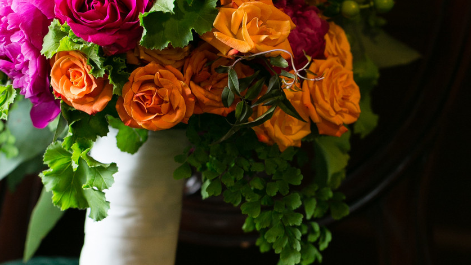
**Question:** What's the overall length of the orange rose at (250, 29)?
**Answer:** 5.3 centimeters

